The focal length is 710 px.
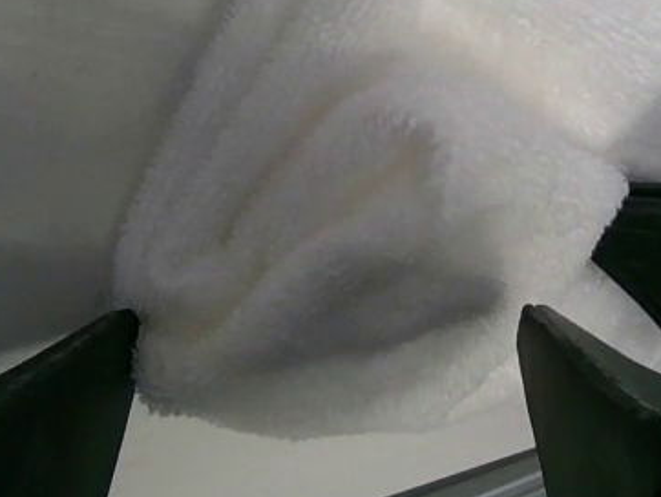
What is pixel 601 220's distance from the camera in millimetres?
171

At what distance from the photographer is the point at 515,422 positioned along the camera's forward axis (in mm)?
309

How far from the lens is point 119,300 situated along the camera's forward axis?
0.499 ft

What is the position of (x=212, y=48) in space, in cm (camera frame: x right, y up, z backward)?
(-2.1, 3.6, -12.8)

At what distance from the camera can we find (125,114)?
128mm

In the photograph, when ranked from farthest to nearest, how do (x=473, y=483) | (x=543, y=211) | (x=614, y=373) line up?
1. (x=473, y=483)
2. (x=543, y=211)
3. (x=614, y=373)

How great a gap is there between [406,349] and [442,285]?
2.0 cm

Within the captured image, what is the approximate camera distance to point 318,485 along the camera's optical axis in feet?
0.820

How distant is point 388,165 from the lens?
0.133 metres

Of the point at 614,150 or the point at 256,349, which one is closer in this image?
the point at 256,349

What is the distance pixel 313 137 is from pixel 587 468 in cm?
7.4

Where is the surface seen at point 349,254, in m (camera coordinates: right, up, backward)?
(0.004, -0.001, -0.138)

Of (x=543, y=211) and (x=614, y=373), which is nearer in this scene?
(x=614, y=373)

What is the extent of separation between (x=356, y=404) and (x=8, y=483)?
8.7 centimetres

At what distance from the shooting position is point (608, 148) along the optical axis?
178mm

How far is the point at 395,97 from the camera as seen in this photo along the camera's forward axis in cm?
13.0

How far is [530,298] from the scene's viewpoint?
16.8 cm

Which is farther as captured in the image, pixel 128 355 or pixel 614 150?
pixel 614 150

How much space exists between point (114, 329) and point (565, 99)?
0.358 feet

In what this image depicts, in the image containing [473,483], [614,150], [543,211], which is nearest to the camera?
[543,211]

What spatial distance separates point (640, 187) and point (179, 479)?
6.00 inches

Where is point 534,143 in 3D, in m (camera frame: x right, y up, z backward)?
(0.042, 0.022, -0.143)
